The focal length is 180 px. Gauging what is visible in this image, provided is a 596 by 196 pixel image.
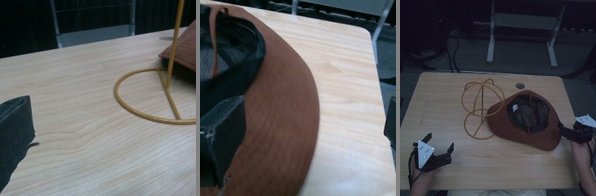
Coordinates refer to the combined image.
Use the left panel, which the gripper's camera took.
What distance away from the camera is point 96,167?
0.534 feet

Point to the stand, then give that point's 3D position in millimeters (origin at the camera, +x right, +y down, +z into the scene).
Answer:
[172, 49], at (100, -65, 235)

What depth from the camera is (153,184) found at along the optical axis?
145 millimetres

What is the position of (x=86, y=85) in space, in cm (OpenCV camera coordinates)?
(-2.0, -2.2, 30.6)

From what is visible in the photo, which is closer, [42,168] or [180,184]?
[180,184]

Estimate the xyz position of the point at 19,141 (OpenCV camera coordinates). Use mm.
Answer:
(-35, 19, 79)

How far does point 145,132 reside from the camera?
0.647 ft

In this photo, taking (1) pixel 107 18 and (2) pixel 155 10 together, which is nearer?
(1) pixel 107 18

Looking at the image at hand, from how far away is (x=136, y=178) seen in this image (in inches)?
5.94

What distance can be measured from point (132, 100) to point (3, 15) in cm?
175.7

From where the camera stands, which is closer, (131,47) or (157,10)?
(131,47)

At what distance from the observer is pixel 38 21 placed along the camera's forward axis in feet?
5.324

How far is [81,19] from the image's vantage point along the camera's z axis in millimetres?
1845

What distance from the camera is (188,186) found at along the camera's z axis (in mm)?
141

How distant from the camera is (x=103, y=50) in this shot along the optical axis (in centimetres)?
47.1

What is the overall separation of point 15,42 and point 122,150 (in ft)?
5.929

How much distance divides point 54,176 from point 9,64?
1.156 ft

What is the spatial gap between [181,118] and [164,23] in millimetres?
2544
